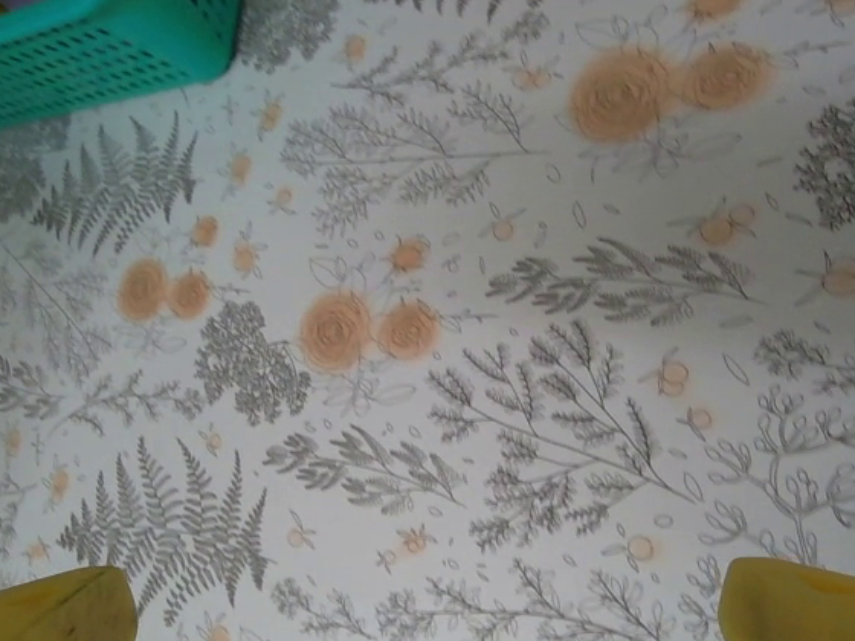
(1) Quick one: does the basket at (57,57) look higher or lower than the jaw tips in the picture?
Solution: higher
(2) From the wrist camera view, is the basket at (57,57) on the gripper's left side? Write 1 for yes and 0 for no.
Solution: 1
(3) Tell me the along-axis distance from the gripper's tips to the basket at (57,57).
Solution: approx. 0.310 meters
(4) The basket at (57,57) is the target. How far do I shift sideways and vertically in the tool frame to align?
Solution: 0.205 meters left, 0.088 meters up
